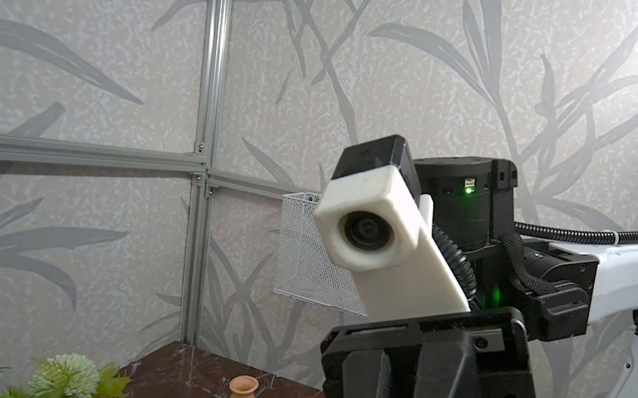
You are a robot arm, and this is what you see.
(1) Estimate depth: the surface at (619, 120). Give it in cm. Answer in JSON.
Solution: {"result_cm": 54.9}
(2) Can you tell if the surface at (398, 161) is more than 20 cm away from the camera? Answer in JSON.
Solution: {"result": false}
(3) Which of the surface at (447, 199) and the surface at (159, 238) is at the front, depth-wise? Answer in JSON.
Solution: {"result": "surface at (447, 199)"}
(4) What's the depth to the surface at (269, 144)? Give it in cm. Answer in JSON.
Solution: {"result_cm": 84.2}
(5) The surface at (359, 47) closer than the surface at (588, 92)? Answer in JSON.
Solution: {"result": false}
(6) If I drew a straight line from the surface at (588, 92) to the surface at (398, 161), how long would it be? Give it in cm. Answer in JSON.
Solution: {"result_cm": 63.7}
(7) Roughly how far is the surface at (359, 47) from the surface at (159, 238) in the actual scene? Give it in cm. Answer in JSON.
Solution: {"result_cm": 55.1}
